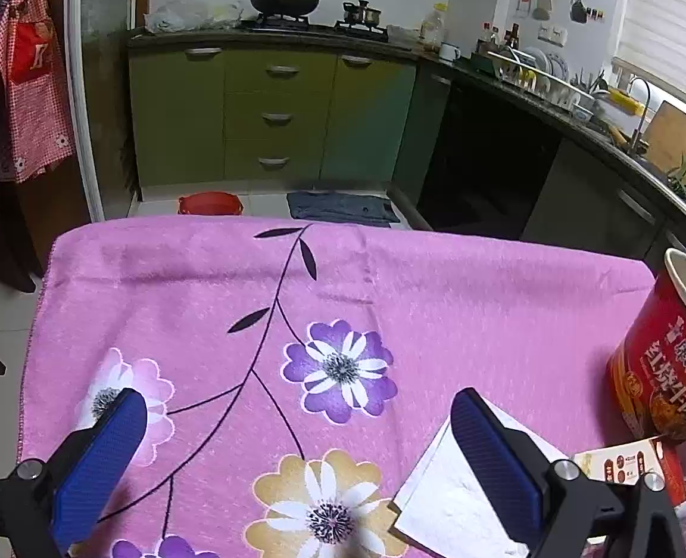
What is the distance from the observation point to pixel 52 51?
1.846 feet

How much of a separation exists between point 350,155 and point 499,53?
0.885m

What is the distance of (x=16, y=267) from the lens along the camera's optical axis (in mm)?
946

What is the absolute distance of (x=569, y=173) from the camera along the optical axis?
2.902 feet

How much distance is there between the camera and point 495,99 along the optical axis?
1.107 m

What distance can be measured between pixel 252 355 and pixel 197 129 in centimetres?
148.7

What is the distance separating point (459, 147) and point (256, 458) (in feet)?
4.701

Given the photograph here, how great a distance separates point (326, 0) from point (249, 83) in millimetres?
732

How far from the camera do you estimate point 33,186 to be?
801mm

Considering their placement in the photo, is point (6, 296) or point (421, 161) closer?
point (6, 296)

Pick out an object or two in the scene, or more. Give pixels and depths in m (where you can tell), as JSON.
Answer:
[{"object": "small printed box", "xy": [623, 461]}, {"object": "white paper", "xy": [450, 514], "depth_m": 0.145}, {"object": "red noodle cup", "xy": [682, 365]}, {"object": "pink floral tablecloth", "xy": [361, 282], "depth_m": 0.245}]

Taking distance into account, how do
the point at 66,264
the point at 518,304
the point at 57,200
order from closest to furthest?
the point at 66,264 < the point at 518,304 < the point at 57,200

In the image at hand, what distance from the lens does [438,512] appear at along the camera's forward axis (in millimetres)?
146

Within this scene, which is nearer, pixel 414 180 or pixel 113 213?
pixel 113 213

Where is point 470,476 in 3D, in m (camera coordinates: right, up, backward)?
(0.069, -0.100, -0.162)

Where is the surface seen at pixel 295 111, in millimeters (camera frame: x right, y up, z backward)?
(-190, 733, -1475)

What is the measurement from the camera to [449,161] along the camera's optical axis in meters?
1.419

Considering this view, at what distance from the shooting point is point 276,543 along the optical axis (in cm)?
12.5
